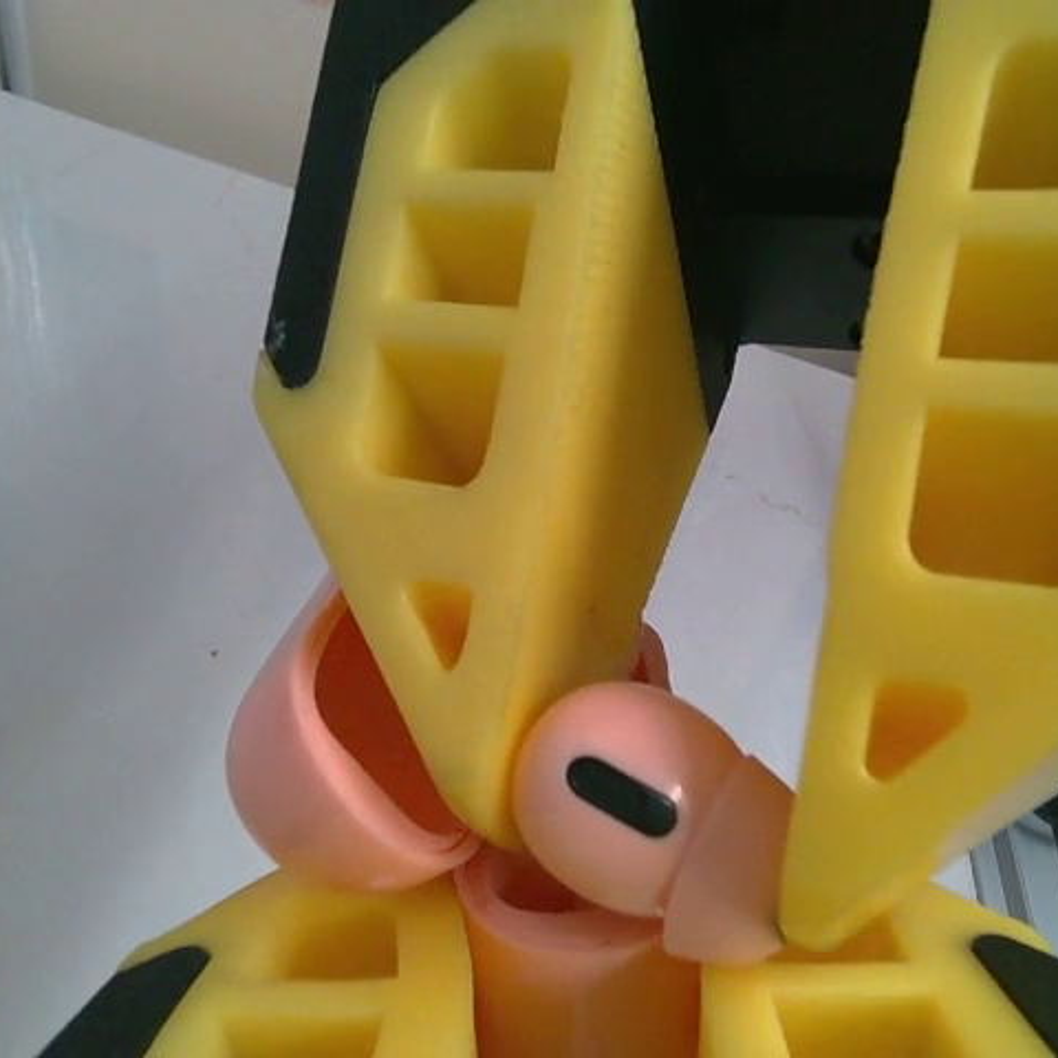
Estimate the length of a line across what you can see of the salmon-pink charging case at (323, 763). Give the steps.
Actual size ~ 1.9 cm
Opposite edges: (266, 661), (393, 889)
Size in the image = sqrt((393 - 266)**2 + (889 - 661)**2) = 261 px
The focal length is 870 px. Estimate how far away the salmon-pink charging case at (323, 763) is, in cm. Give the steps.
Distance = focal length * actual size / size in the image = 870 * 1.9 / 261 = 6.3 cm
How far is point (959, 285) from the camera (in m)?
0.054
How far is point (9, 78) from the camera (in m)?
0.661
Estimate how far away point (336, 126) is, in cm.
6.9
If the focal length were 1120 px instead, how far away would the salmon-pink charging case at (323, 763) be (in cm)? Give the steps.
Distance = focal length * actual size / size in the image = 1120 * 1.9 / 261 = 8.2 cm
